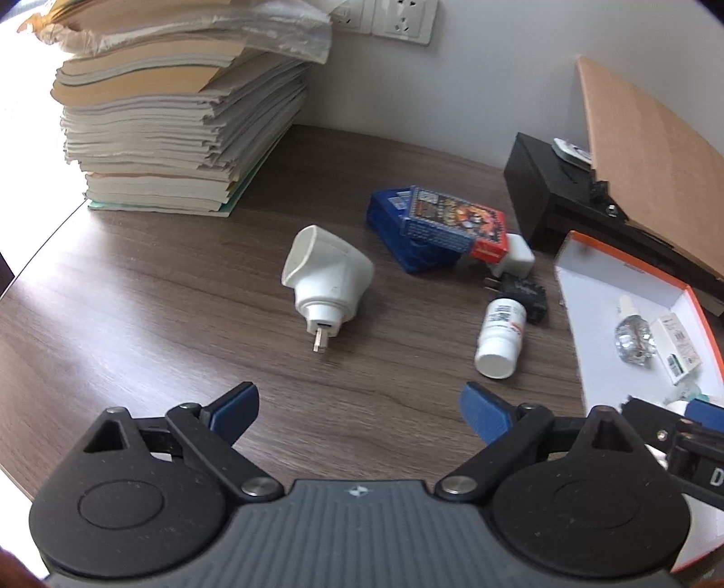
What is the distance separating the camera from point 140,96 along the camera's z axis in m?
0.20

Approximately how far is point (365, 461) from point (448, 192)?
33.1 cm

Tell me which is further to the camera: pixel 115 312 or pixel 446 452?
pixel 115 312

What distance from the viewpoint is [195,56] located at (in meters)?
0.18

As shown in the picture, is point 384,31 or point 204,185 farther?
point 384,31

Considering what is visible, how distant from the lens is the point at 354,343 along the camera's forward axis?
23.9 centimetres

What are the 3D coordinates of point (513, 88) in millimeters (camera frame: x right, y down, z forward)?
(223, -322, 380)

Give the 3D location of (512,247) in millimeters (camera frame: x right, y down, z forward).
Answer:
(142, -58, 294)

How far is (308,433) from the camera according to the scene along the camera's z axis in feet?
0.63

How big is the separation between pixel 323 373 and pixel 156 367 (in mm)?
119

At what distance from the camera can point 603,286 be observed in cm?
31.9

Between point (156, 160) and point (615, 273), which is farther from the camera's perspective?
point (615, 273)

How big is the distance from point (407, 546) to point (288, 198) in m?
0.35

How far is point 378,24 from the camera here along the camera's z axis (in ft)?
1.15

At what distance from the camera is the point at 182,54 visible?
179 mm

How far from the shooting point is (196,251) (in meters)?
0.28

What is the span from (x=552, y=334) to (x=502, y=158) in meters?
0.33
